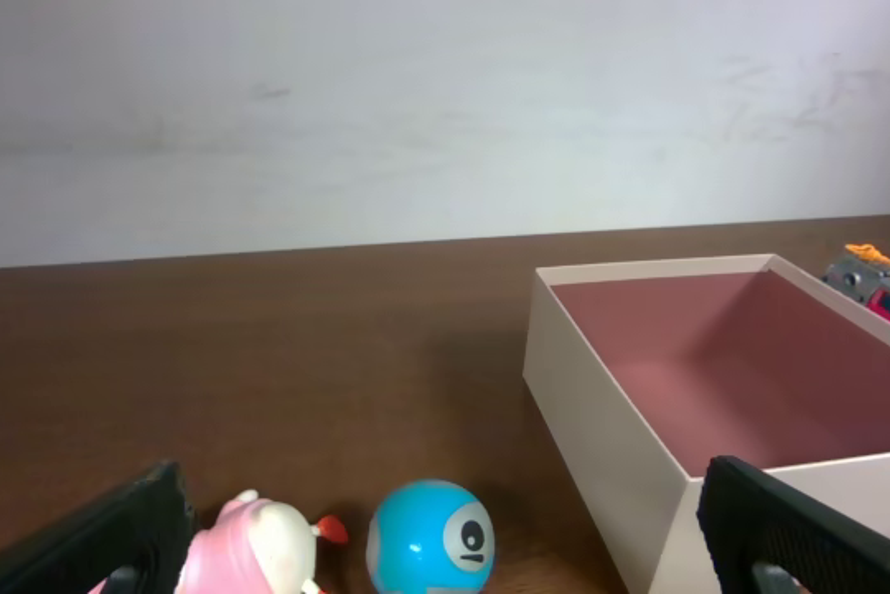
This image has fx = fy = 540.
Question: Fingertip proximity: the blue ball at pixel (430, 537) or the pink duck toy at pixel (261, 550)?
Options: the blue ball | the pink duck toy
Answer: the blue ball

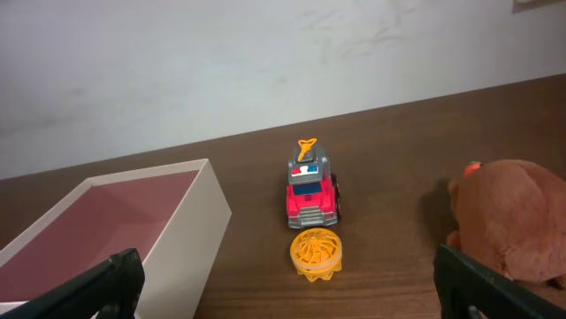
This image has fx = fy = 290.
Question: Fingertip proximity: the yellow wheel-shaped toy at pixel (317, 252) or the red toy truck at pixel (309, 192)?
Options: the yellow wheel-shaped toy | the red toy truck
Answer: the yellow wheel-shaped toy

